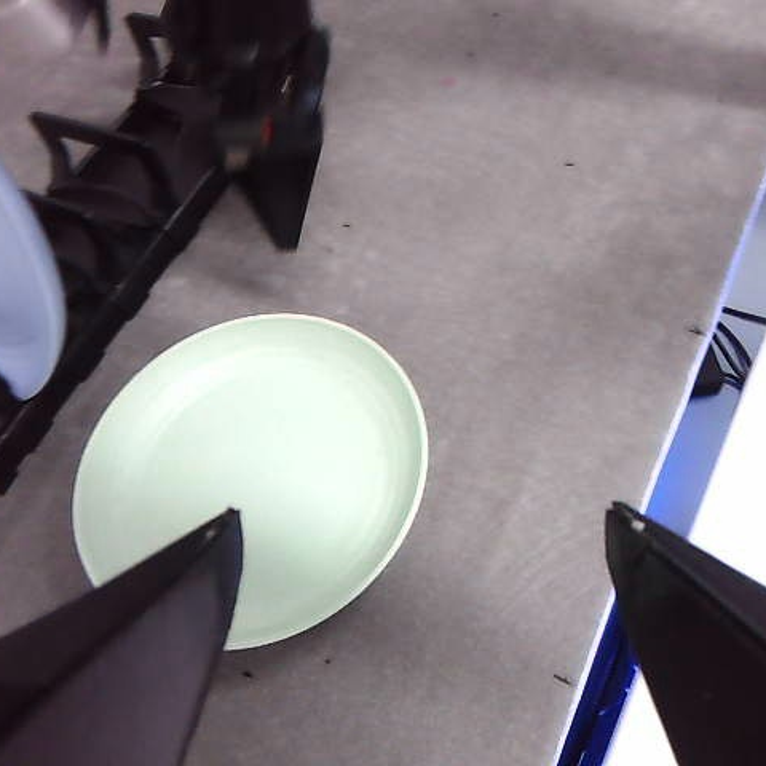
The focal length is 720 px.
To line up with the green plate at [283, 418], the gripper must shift left.
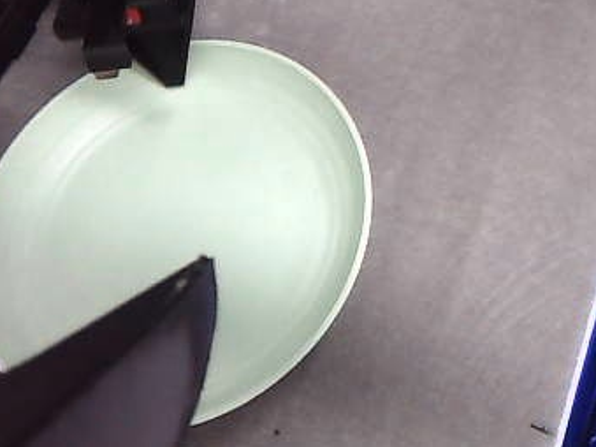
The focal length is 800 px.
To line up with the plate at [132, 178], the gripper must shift left.
